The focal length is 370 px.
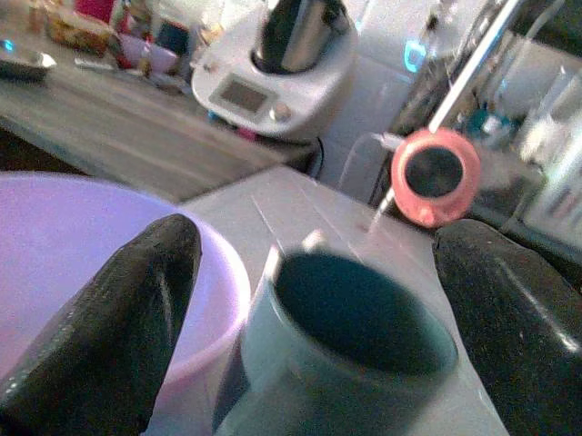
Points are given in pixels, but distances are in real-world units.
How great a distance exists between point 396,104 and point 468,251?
0.856 meters

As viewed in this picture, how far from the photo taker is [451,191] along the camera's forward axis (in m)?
0.561

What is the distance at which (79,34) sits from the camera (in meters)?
0.906

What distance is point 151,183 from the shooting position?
421 millimetres

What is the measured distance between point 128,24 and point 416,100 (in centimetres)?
85.2

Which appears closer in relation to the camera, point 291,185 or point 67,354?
point 67,354

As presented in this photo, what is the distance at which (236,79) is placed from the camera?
2.581 feet

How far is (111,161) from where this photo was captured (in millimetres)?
443

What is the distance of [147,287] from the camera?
0.222 ft

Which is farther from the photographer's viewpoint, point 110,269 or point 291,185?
point 291,185

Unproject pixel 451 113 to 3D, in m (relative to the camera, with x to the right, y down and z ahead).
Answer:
(0.273, -0.168, 0.621)

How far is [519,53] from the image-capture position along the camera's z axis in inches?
27.30

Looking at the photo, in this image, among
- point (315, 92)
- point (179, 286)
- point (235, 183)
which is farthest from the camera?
point (315, 92)

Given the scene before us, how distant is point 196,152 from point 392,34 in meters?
0.564

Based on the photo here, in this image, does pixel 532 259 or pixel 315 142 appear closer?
pixel 532 259

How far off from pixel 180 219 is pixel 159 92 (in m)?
0.974

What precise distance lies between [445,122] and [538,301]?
624mm

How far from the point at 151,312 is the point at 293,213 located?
0.441 metres

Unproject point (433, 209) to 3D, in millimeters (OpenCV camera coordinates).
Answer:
(221, -5, 569)

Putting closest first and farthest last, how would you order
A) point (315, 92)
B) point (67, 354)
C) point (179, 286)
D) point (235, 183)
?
point (67, 354)
point (179, 286)
point (235, 183)
point (315, 92)

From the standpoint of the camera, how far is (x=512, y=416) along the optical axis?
69 mm

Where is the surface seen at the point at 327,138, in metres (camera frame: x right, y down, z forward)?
(0.091, -0.184, 0.908)

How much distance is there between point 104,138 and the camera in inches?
19.65
